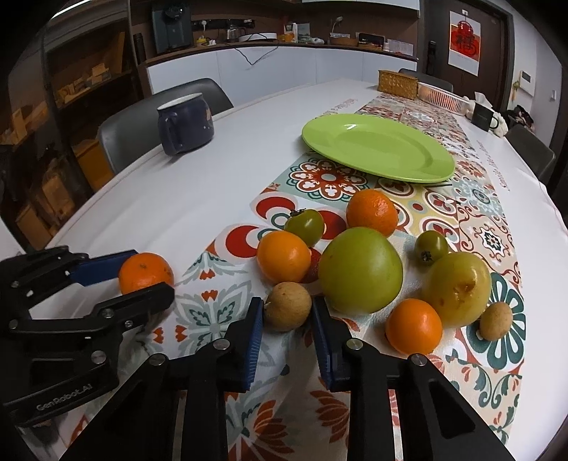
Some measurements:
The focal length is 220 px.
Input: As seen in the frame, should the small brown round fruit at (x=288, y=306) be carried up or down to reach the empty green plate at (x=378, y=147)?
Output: up
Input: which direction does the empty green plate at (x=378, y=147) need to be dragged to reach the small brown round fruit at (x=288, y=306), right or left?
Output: left
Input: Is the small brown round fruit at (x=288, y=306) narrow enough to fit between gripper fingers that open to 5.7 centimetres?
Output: yes
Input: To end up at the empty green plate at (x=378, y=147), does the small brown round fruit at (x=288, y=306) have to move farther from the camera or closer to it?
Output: farther
